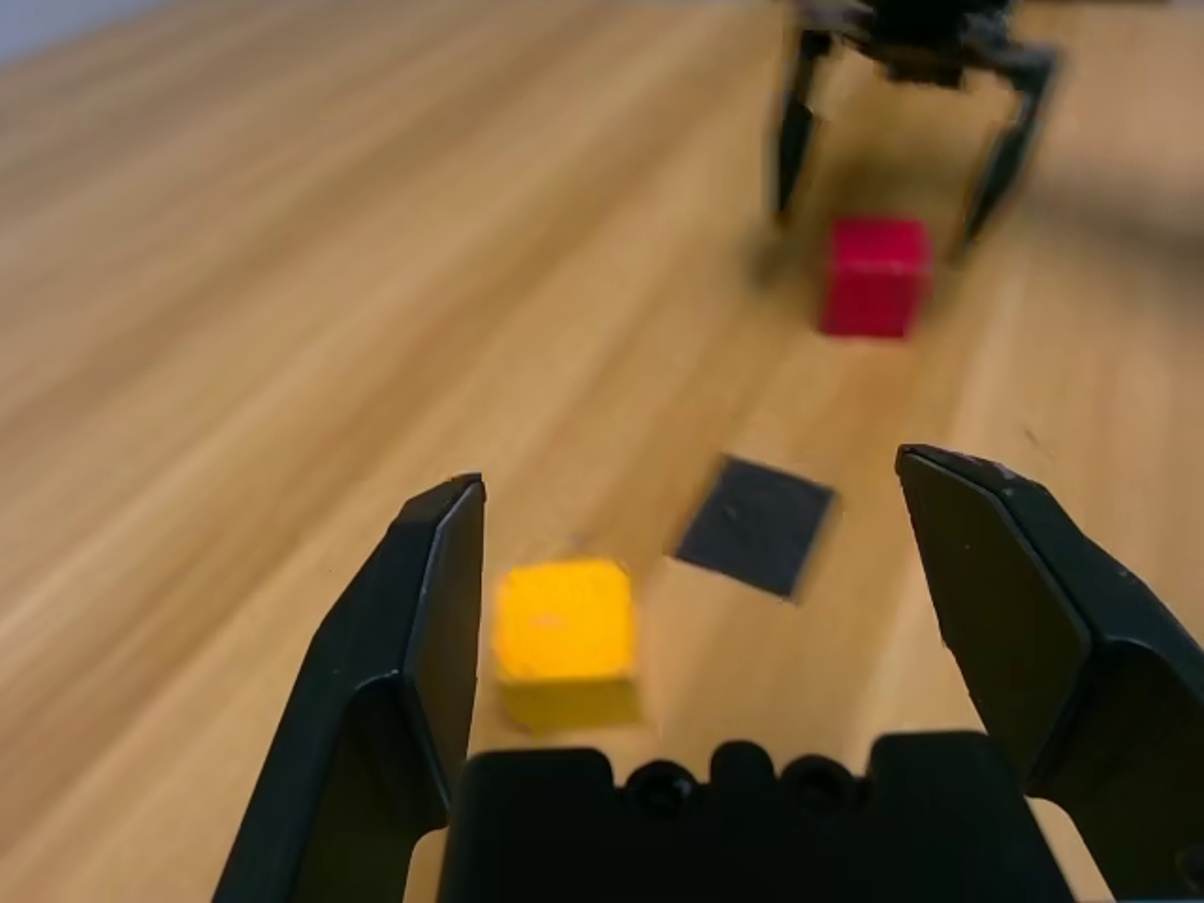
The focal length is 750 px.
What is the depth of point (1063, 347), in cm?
32.5
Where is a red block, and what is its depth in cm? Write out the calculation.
Position in the image: (879, 281)
Opposite edges: (872, 336), (885, 218)
Span in pixels = √((885 − 872)² + (336 − 218)²) = 119 px
True span ≈ 5.3 cm
Depth = focal length × true span ÷ span in pixels = 750 × 5.3 ÷ 119 = 33.4 cm
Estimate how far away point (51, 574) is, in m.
0.287
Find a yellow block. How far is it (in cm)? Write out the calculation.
Position in the image: (567, 612)
Opposite edges: (556, 563), (574, 727)
Span in pixels = √((574 − 556)² + (727 − 563)²) = 165 px
True span ≈ 5.1 cm
Depth = focal length × true span ÷ span in pixels = 750 × 5.1 ÷ 165 = 23.2 cm
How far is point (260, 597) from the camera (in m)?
0.280
